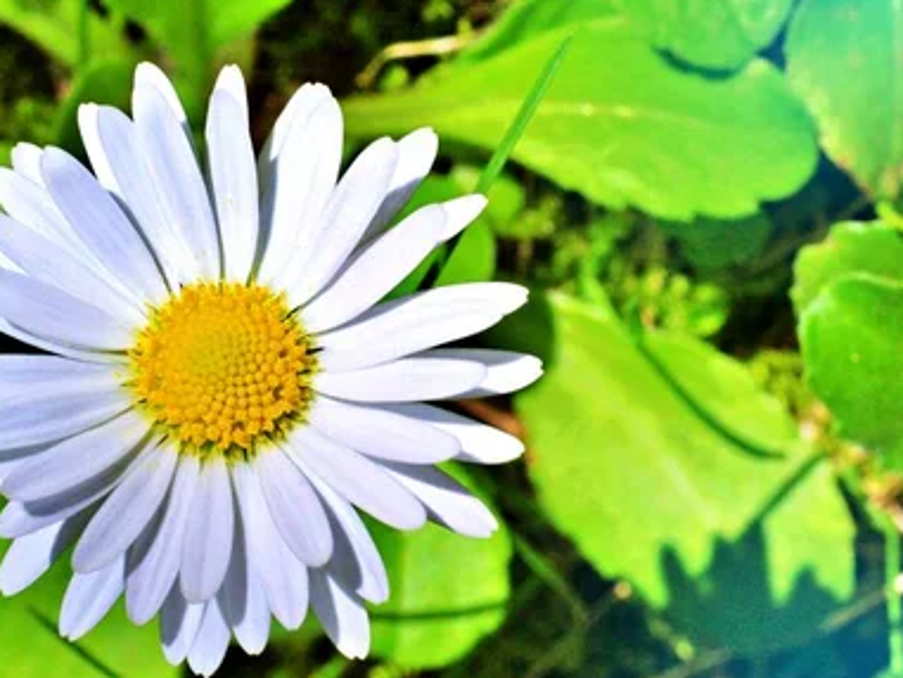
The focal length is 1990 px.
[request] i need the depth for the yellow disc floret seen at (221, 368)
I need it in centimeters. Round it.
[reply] 9 cm
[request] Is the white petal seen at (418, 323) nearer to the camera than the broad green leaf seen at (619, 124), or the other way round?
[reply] the white petal
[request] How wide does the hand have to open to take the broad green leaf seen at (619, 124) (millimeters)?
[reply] 9 mm
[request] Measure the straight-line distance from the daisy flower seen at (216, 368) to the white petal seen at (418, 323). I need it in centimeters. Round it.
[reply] 1 cm
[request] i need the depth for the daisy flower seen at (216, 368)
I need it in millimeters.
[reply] 87 mm
